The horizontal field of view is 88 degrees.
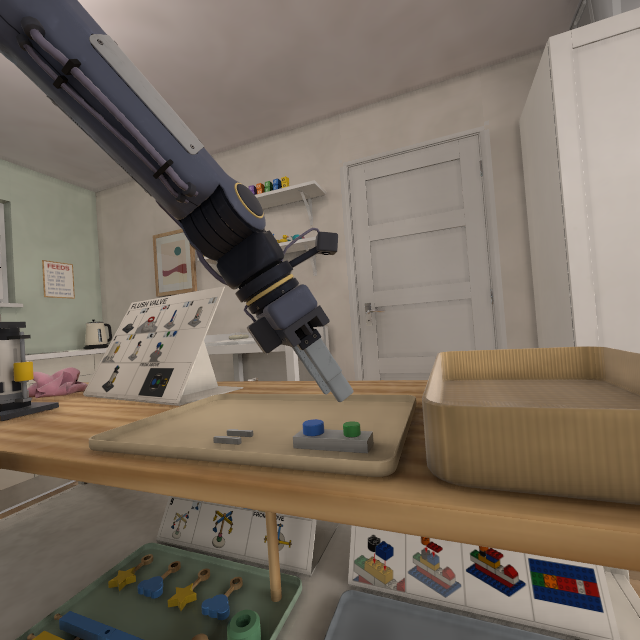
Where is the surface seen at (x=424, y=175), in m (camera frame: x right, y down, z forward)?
(0.643, -0.890, 2.020)

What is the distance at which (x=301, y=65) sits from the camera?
176.2 centimetres

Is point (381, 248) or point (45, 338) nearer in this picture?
point (381, 248)

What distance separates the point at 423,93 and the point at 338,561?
93.03 inches

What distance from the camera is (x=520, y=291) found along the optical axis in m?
1.810

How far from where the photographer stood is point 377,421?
0.472 meters

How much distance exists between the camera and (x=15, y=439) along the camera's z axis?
1.731ft

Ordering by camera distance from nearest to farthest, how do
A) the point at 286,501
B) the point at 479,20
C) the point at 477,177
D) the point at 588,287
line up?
the point at 286,501, the point at 588,287, the point at 479,20, the point at 477,177

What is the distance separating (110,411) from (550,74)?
6.112ft

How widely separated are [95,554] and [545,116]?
2.131m

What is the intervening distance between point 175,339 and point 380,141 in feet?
6.202

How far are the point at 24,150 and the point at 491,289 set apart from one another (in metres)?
3.290

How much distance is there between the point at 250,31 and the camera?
1541 millimetres

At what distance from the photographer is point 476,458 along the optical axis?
27.3 centimetres

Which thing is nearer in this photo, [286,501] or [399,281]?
[286,501]

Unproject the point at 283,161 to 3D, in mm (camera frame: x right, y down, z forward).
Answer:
(-261, -1132, 2344)

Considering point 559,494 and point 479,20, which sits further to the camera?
point 479,20

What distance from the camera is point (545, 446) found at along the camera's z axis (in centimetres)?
25.5

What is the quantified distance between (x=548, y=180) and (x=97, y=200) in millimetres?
3513

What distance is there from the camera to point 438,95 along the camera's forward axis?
196.0cm

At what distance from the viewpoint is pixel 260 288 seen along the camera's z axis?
337mm

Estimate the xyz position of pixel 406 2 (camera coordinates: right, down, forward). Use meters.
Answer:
(0.383, -1.407, 1.455)

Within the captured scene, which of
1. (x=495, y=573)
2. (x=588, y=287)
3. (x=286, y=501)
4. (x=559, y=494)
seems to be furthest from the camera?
(x=588, y=287)
